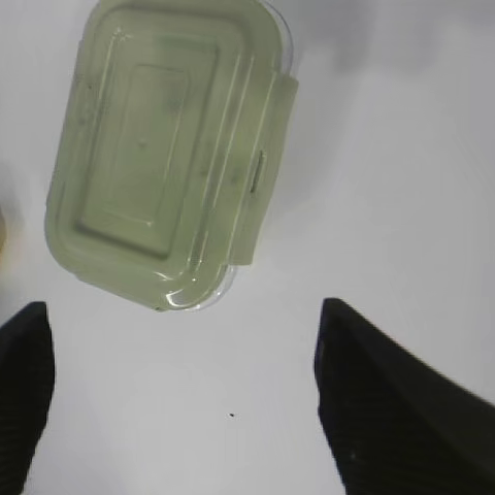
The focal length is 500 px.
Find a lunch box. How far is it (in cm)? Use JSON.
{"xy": [168, 155], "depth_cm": 22.0}
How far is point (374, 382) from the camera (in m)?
0.088
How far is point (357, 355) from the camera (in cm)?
9.4
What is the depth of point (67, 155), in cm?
24.5
